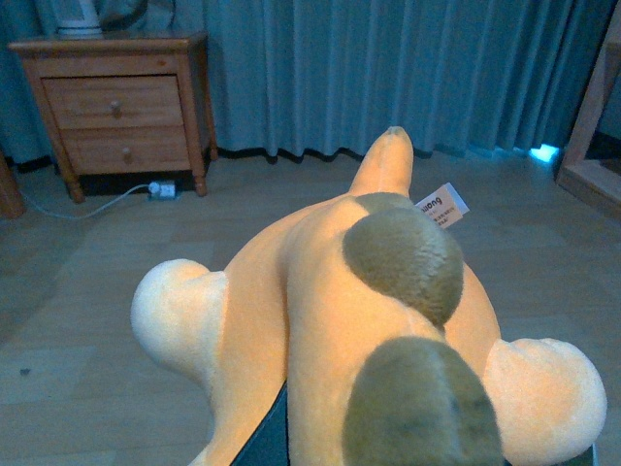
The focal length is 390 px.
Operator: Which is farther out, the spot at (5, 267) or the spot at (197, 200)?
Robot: the spot at (197, 200)
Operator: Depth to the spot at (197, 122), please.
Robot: 115.4 centimetres
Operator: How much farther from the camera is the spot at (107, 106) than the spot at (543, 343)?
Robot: 95.7 centimetres
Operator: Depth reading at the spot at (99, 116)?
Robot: 111.6 centimetres
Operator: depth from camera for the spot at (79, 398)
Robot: 67.7 centimetres
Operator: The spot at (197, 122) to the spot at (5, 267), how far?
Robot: 65.6 centimetres
